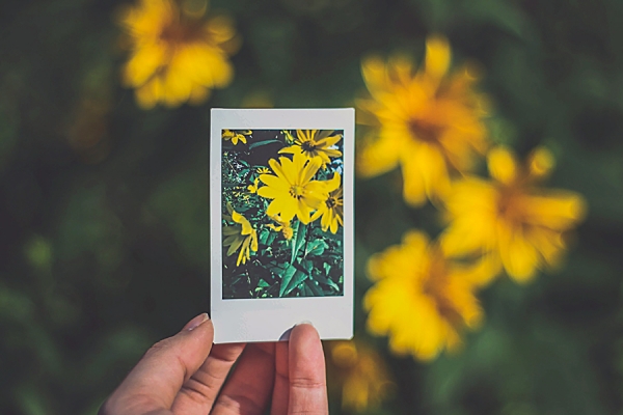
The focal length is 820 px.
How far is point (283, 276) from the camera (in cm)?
31.8
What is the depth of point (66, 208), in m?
0.321
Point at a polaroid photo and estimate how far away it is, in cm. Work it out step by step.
Location: (280, 222)
Opposite edges: (276, 340), (285, 110)
Size in pixels = sqrt((285 - 276)^2 + (340 - 110)^2) = 230 px
Physical size: about 8.9 cm
Depth = focal length * physical size / size in pixels = 820 * 8.9 / 230 = 31.7 cm
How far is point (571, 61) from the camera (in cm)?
33.0
